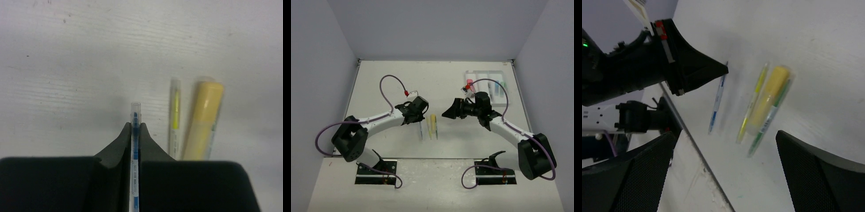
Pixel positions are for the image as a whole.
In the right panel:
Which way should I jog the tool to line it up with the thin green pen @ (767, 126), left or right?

right

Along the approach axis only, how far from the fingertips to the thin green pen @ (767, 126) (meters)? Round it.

0.07

